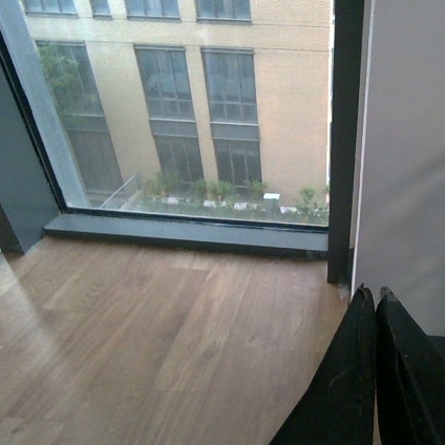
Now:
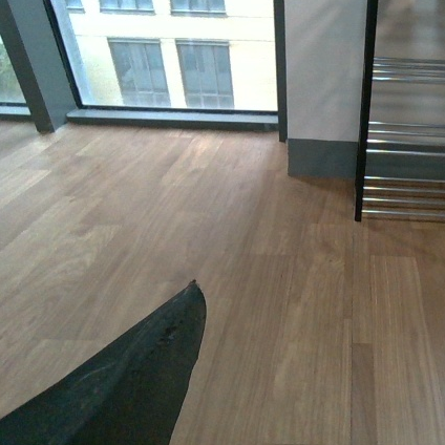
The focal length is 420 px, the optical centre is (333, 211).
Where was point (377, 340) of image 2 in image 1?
hidden
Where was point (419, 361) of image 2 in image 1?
hidden
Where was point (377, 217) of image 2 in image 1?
hidden
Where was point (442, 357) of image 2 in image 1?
hidden
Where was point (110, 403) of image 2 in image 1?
on the gripper
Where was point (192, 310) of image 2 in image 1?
on the gripper
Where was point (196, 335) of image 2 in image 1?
on the gripper
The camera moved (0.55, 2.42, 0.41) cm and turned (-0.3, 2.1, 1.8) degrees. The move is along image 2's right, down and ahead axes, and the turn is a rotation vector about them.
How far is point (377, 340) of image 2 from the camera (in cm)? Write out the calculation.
In image 1: hidden, so can't triangulate
Estimated depth ~ 72.5 cm
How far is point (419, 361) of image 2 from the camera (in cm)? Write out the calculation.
In image 1: hidden, so can't triangulate
Estimated depth ~ 68.9 cm
